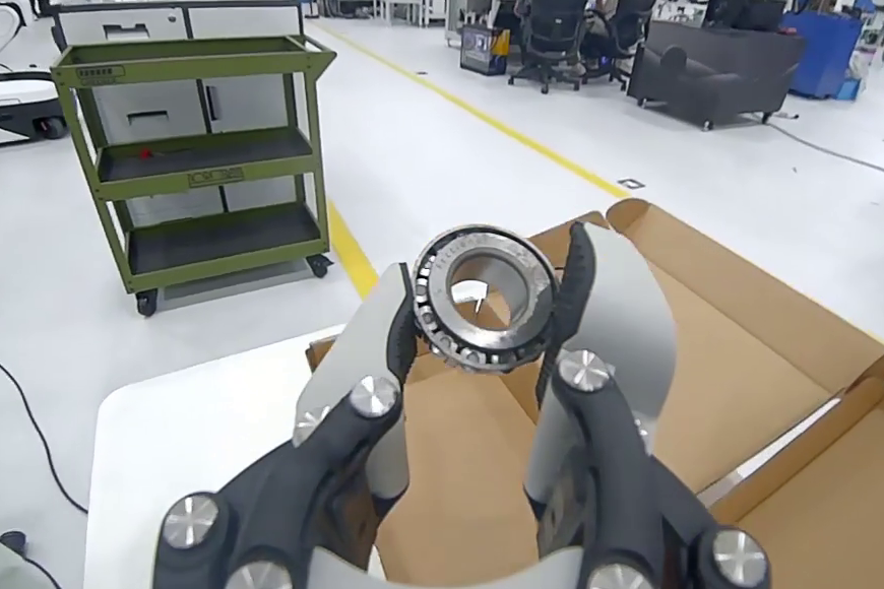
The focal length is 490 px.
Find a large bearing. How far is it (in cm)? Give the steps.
Position in the image: (498, 258)
Edge pixels: (485, 225), (485, 371)
Apparent size = 371 - 225 = 146 px
Physical size ≈ 3.6 cm
Distance from the camera = focal length · physical size / apparent size = 490 · 3.6 / 146 = 12.1 cm
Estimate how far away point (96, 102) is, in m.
1.456
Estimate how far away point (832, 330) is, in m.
0.446
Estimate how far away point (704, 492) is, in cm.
37.5
